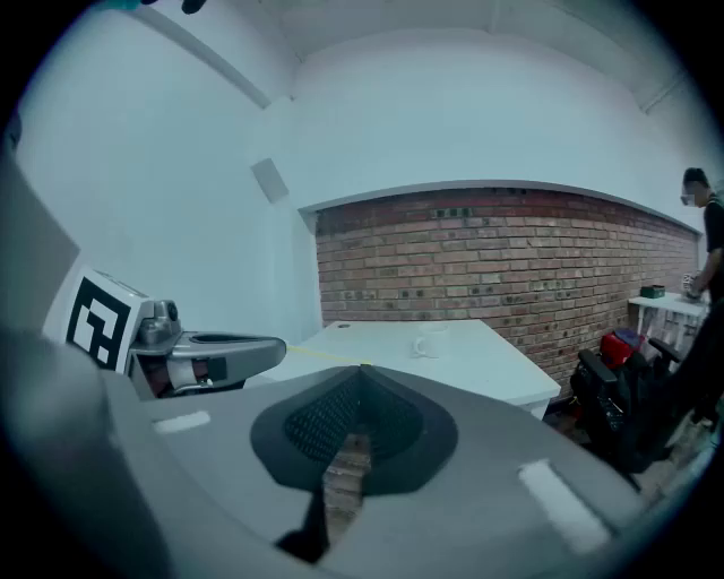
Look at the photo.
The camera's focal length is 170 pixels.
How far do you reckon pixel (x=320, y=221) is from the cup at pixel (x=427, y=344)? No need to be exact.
90 centimetres.

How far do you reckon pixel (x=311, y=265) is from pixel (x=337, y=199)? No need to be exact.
40 centimetres.

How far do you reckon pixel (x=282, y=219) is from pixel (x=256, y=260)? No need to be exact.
26 centimetres.

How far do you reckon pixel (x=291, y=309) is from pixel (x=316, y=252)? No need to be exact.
38 centimetres.

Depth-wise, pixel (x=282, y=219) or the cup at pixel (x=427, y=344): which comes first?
The cup at pixel (x=427, y=344).

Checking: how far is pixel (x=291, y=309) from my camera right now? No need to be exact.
85 centimetres.

